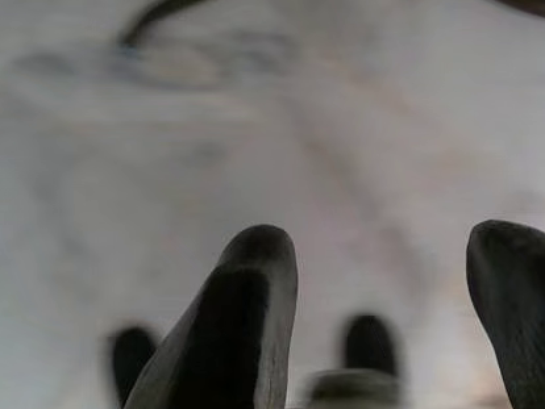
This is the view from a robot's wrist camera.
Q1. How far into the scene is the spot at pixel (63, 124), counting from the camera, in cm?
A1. 79.3cm

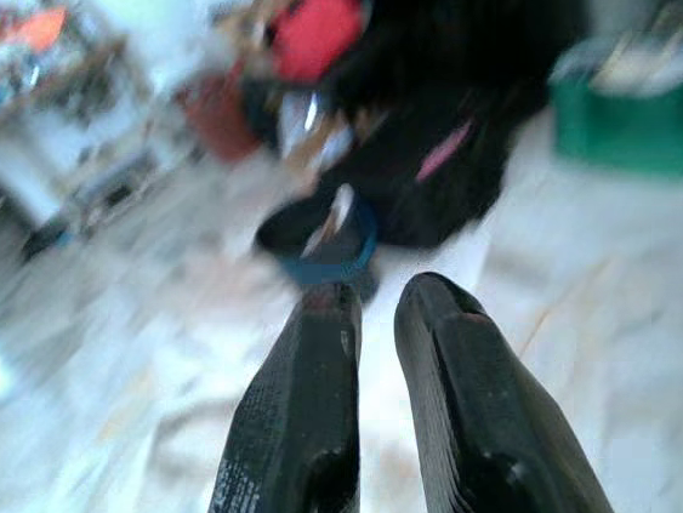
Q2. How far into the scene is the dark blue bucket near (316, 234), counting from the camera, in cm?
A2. 120.3cm

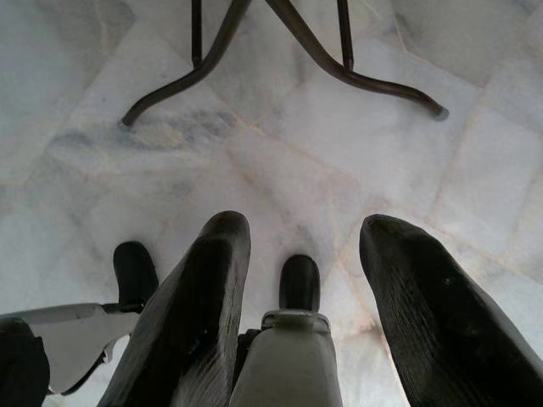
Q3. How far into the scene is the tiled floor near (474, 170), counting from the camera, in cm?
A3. 65.7cm

